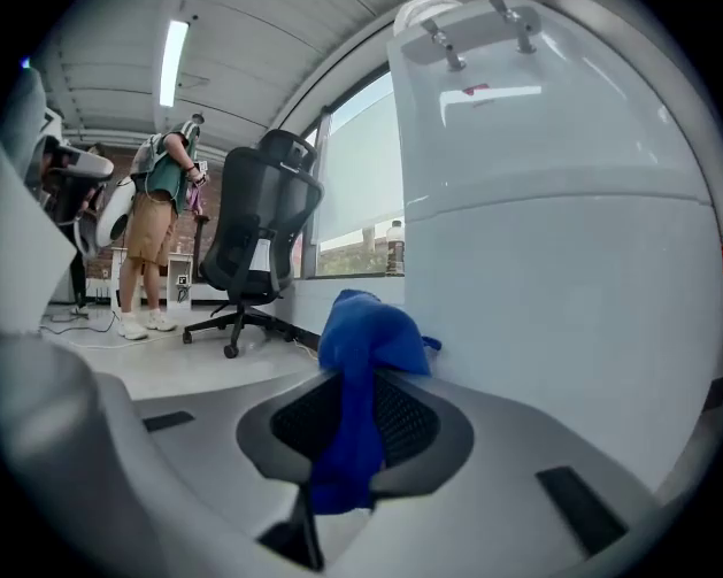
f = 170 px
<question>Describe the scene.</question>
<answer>A fisheye view of a bright room shows a gripper with a bunched blue cloth at its jaws, next to a large glossy white surface. Behind it are a black office chair by a window with a bottle on the sill, and a person in tan shorts and a green top standing near a brick wall. A long ceiling light is on overhead.</answer>
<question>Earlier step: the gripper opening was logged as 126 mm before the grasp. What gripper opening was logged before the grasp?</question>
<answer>The logged gripper opening was 126 mm.</answer>
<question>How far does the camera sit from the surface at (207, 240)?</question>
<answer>2302 mm</answer>
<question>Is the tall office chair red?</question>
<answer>No, it's black.</answer>
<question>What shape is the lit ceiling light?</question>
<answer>Long and rectangular.</answer>
